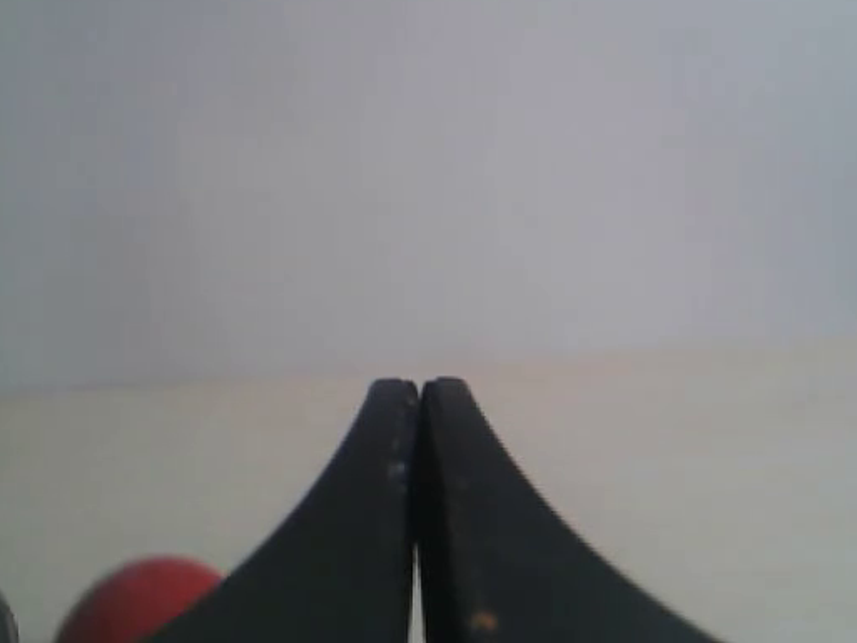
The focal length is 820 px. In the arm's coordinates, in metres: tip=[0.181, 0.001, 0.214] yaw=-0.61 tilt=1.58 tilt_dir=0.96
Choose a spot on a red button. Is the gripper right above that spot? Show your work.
Red button: at (134, 602)
Where the gripper would land: below the image
Error right in the image ≈ -0.135 m
Error up in the image ≈ 0.181 m
Image right, in the arm's axes = (cos(yaw), sin(yaw)) = (cos(-0.61), sin(-0.61)) = (0.820, -0.573)
Image up, in the arm's axes = (-sin(yaw), cos(yaw)) = (0.573, 0.820)
Move = error right × image right + error up × image up = -0.135 × (0.820, -0.573) + 0.181 × (0.573, 0.820) = (-0.007, 0.226) m
Target = tip + move = (0.181, 0.001) + (-0.007, 0.226) = (0.174, 0.227) m
Length of the move = √((-0.007)² + 0.226²) = 0.226 m
Lined up (within 0.02 m)? 0.226 ≥ 0.02, so no
